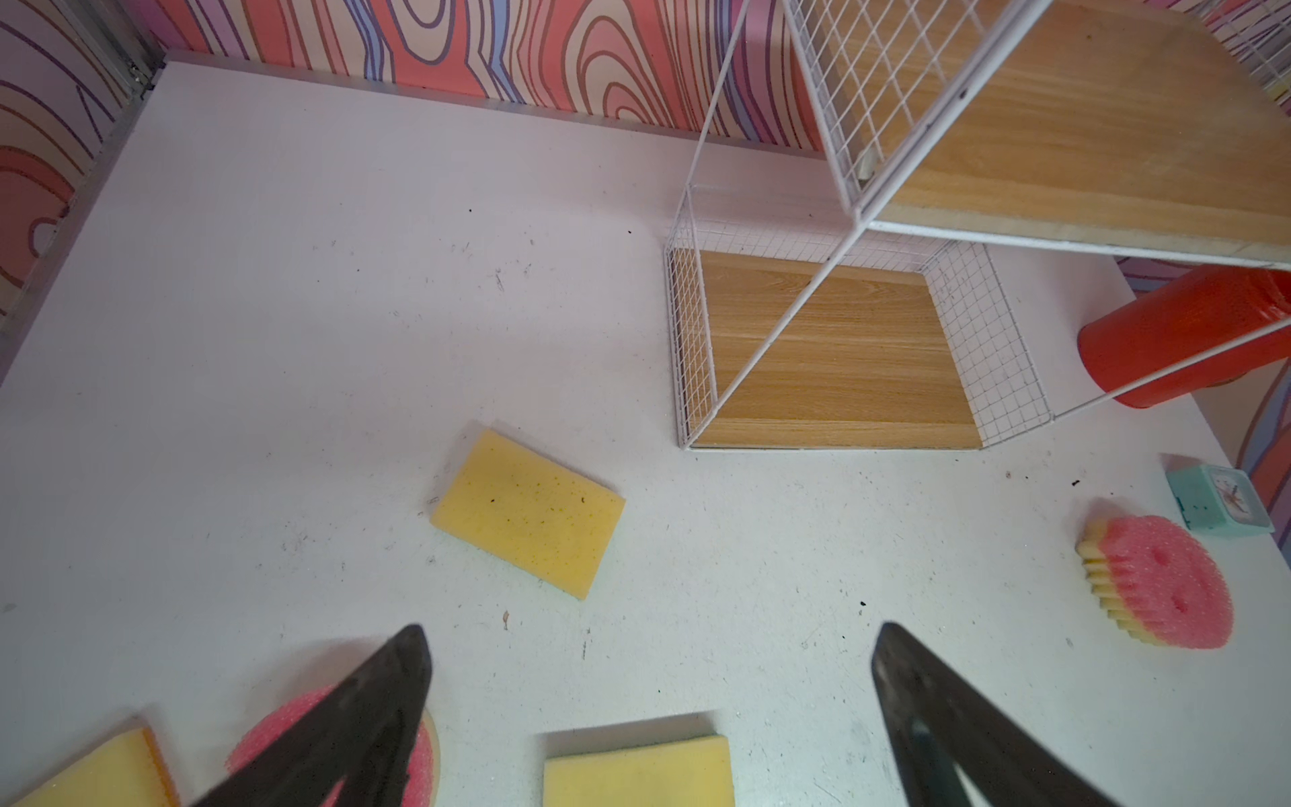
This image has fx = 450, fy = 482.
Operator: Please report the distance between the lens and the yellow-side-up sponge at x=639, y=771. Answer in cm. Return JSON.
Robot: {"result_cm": 26.7}
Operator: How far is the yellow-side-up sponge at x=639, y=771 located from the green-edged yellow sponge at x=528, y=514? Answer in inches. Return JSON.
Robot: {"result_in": 6.3}
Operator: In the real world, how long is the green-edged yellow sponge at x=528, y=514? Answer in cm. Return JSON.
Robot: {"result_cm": 13.2}
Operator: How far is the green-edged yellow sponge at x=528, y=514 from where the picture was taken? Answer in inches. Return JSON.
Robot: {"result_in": 12.2}
